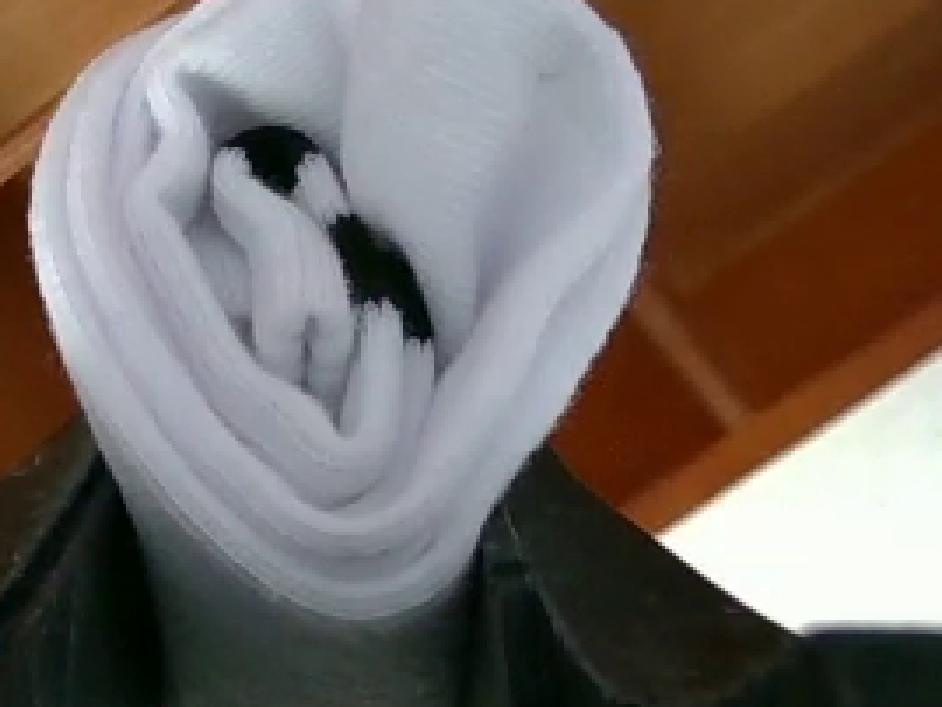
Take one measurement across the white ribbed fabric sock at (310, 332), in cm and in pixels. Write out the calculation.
True span ≈ 4.5 cm
Endpoints: (31, 219), (547, 428)
Span in the image = sqrt((547 - 31)^2 + (428 - 219)^2) = 557 px
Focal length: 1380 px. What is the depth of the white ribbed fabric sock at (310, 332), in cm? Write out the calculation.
Depth = focal length * true span / span in the image = 1380 * 4.5 / 557 = 11.1 cm
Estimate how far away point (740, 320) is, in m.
0.20
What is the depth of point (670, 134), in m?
0.21
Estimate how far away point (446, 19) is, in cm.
12.2
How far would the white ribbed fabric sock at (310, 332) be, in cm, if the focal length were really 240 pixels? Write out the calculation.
Depth = focal length * true span / span in the image = 240 * 4.5 / 557 = 1.9 cm
